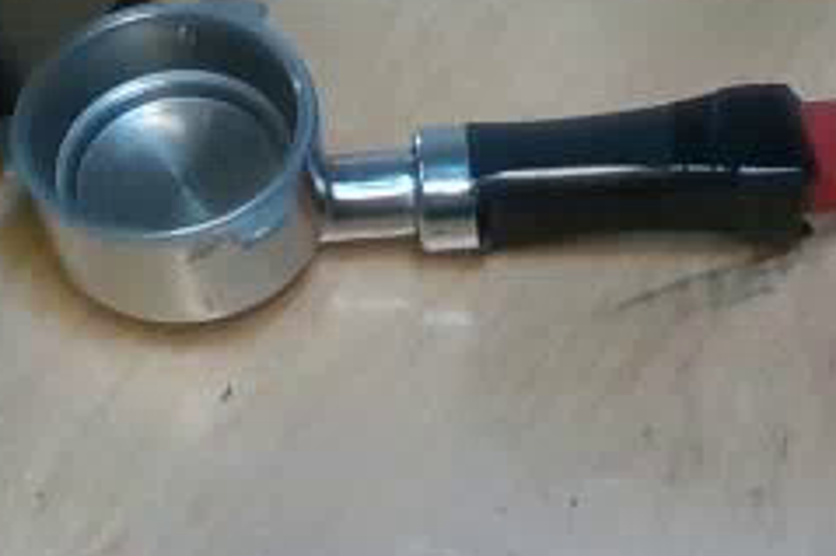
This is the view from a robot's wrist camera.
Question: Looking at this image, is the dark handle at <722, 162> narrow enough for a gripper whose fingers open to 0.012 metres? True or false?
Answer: false

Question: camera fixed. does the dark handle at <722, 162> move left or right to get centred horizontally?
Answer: left

